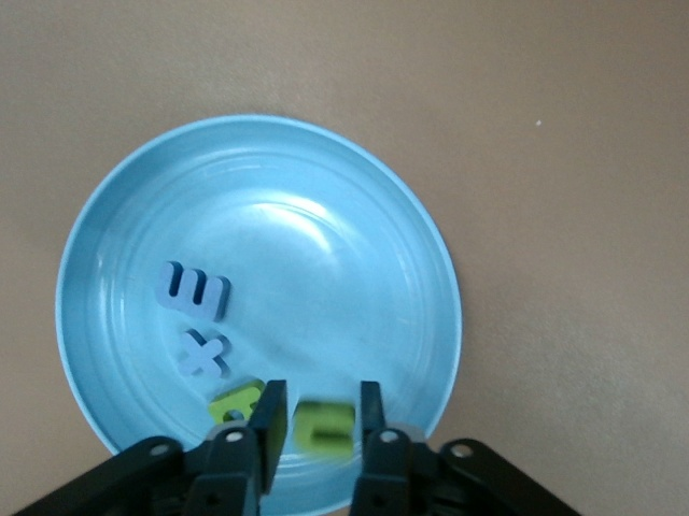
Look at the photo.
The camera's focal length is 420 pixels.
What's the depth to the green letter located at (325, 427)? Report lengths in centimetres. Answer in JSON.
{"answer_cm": 15.8}
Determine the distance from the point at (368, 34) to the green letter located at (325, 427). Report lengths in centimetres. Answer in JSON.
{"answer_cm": 18.4}
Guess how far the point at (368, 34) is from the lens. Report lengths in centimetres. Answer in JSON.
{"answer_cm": 20.7}
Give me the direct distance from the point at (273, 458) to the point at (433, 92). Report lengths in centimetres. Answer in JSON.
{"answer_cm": 17.8}
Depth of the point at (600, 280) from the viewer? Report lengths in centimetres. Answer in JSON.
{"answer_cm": 21.0}
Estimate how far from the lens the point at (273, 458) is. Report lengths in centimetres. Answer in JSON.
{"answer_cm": 13.6}
